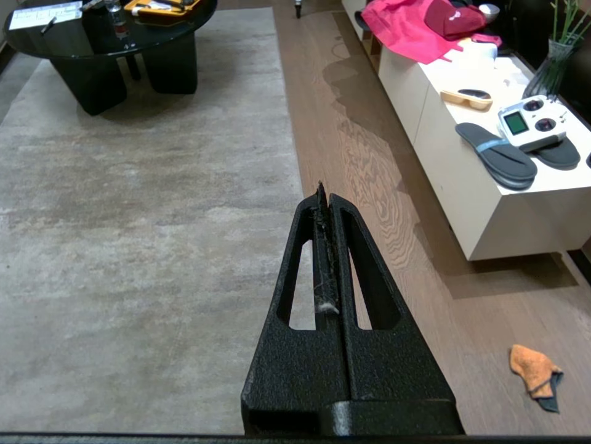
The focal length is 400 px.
Can you tell me whether pixel (127, 227) or pixel (55, 362) is closer to the camera?
1: pixel (127, 227) 2: pixel (55, 362)
Answer: 2
The cloth at pixel (534, 374) — depth?
1: 180.8 cm 2: 109.3 cm
Answer: 2
Calculate the distance from the cloth at pixel (534, 374) to pixel (522, 114).
1: 162.0 cm 2: 73.5 cm 3: 109.1 cm
Answer: 2
I'd like the distance from the camera to pixel (99, 345).
1: 119.9 cm 2: 80.4 cm
Answer: 1
Next, the distance between pixel (203, 346) and pixel (586, 175).
1: 118.4 cm 2: 248.4 cm
Answer: 1
